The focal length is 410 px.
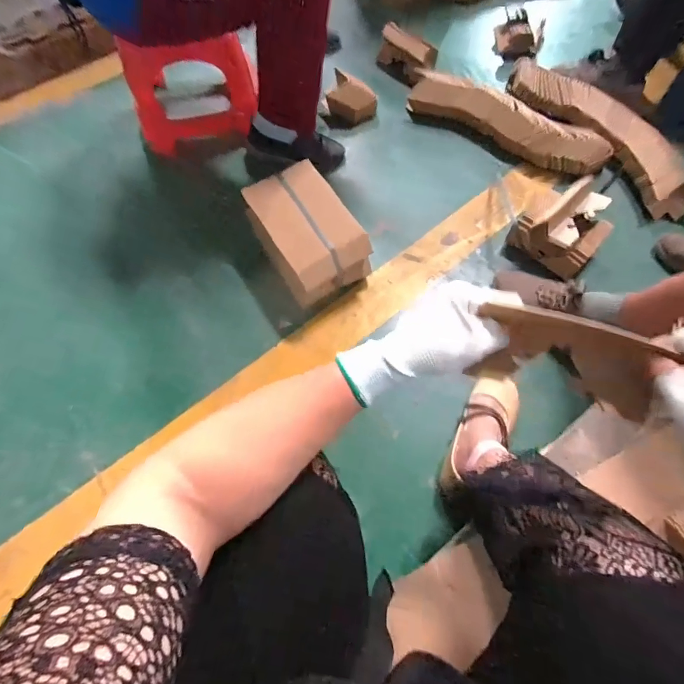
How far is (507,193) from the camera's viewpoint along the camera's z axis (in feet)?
3.237

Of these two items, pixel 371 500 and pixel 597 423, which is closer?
pixel 597 423

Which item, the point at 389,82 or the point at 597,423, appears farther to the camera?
the point at 389,82

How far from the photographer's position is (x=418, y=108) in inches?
43.03

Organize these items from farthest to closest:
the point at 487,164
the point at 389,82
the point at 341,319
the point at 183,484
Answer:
1. the point at 389,82
2. the point at 487,164
3. the point at 341,319
4. the point at 183,484

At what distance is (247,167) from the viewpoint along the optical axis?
104.9 cm

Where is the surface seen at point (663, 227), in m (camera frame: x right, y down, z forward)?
(0.762, -0.271, 0.921)

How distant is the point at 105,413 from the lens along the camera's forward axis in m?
0.828

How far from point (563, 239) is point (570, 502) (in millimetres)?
614

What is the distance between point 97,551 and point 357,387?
0.184 meters

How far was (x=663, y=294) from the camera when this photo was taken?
1.907 ft

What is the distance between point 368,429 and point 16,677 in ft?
2.172

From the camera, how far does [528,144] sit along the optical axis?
1.014 m

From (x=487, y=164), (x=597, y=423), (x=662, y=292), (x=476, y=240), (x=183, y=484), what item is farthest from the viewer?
(x=487, y=164)

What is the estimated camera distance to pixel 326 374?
32.7 centimetres

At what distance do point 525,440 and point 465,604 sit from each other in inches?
13.21

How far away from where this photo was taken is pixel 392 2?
44.72 inches

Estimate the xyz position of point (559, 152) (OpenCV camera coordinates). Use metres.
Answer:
(0.552, -0.483, 0.989)

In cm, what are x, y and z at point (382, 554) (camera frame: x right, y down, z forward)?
(6.9, 35.6, 71.0)

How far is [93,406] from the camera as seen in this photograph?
0.830m

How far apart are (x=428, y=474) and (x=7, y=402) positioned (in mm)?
797

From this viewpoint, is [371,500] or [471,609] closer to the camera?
[471,609]

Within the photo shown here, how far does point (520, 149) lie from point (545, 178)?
10.1 centimetres
